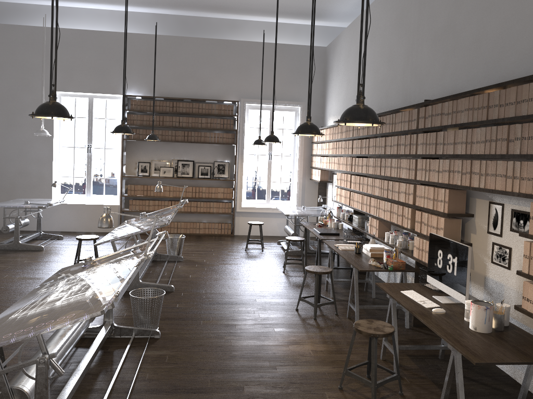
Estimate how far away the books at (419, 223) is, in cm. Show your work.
Opposite edges: (421, 211), (419, 232)
Real size ≈ 22.8 cm
Size in the image = sqrt((421 - 419)^2 + (232 - 211)^2) = 21 px
Focal length ≈ 460 px
Distance = focal length * real size / size in the image = 460 * 22.8 / 21 = 499.4 cm
